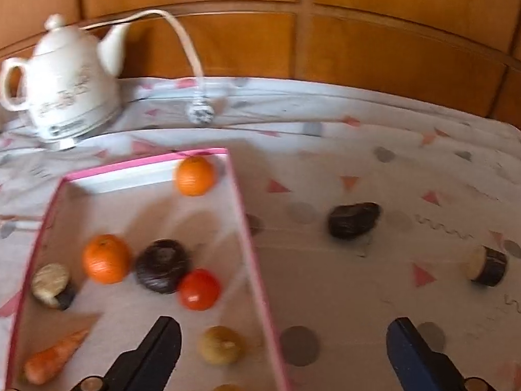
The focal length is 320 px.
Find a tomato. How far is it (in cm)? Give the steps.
Position in the image: (199, 289)
Edges: (182, 279), (216, 303)
Size in the image = √((216 − 182)² + (303 − 279)²) = 42 px
Actual size ≈ 2.8 cm
Depth = focal length × actual size ÷ size in the image = 320 × 2.8 ÷ 42 = 21.3 cm
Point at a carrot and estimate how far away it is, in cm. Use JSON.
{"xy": [53, 357], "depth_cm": 16.3}
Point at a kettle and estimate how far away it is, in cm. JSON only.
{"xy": [66, 93], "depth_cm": 32.2}
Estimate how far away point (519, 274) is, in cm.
27.2
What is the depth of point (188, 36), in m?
0.422
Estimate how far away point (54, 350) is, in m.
0.166
